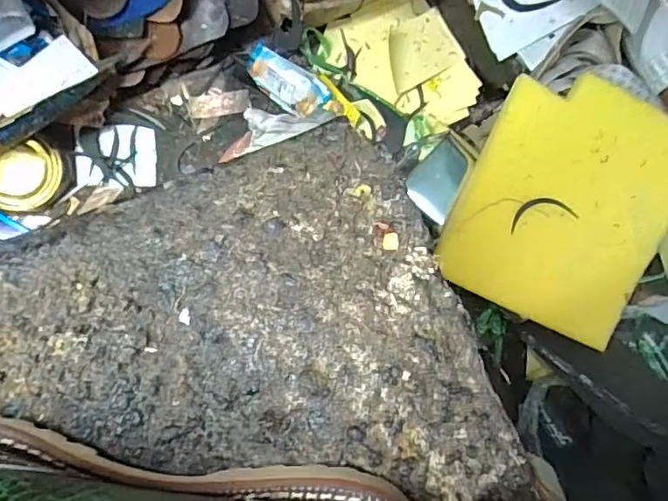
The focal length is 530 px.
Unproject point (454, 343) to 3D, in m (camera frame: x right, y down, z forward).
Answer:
(0.061, 0.047, 0.269)

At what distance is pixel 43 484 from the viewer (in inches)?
6.95

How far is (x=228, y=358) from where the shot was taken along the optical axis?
0.881ft

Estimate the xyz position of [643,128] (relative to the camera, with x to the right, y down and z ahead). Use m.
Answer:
(0.342, -0.135, 0.584)

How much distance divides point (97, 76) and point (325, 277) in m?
0.445

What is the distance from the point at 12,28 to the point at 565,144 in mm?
604

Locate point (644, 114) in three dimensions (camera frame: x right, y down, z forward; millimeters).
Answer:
(340, -149, 580)

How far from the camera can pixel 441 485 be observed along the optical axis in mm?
254

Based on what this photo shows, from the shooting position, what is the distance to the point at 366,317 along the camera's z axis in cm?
27.4

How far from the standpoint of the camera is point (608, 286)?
1.994ft

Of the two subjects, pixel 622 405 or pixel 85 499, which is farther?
pixel 622 405

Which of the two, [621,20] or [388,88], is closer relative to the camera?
[621,20]

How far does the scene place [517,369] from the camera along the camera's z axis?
78.2cm

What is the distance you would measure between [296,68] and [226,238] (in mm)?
471

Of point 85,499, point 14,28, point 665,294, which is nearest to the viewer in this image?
point 85,499

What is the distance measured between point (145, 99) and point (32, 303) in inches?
19.01

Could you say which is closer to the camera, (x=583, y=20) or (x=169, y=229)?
(x=169, y=229)

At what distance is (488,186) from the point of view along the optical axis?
592 mm

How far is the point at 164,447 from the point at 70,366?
6.2 centimetres

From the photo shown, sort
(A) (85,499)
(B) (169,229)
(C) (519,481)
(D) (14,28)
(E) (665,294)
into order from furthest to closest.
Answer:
(E) (665,294) > (D) (14,28) > (B) (169,229) > (C) (519,481) > (A) (85,499)

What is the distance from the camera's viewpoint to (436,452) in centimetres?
25.9

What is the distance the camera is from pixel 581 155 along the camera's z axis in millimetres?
597
